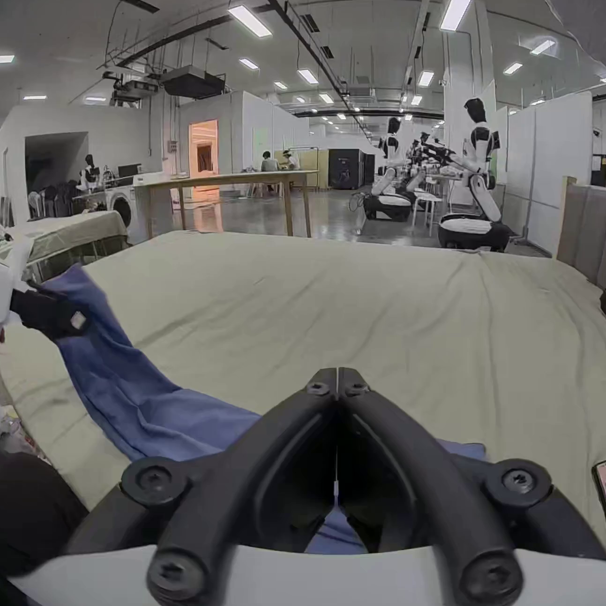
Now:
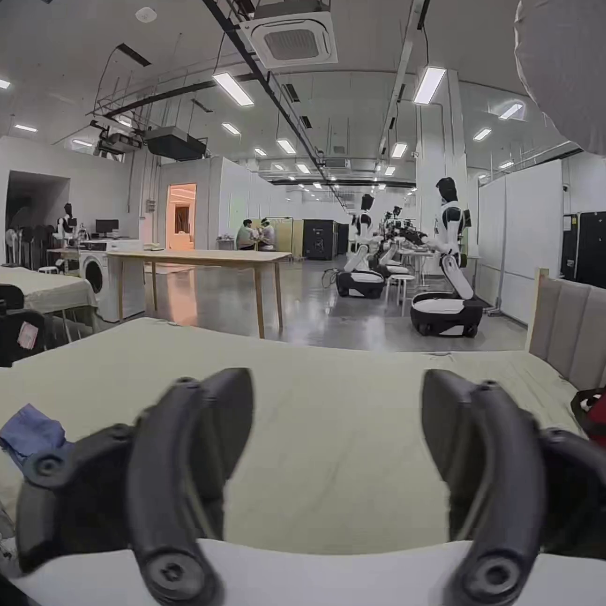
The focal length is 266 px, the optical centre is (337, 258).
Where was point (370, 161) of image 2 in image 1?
[395, 91]
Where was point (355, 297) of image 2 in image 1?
[382, 220]
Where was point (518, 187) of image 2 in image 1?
[548, 115]
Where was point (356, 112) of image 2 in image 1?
[379, 40]
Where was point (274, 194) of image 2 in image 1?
[297, 126]
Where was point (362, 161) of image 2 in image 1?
[388, 91]
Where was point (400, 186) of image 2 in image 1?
[427, 118]
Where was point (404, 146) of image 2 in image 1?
[431, 74]
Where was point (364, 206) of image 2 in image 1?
[391, 130]
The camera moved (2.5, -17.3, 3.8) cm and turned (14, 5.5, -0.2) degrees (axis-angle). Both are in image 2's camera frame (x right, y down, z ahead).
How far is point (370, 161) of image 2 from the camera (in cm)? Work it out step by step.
In image 1: (395, 91)
Lens distortion: too large to triangulate
Estimated depth ≈ 909.9 cm
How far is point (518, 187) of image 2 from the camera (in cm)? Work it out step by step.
In image 1: (548, 115)
Lens distortion: too large to triangulate
Estimated depth ≈ 257.7 cm
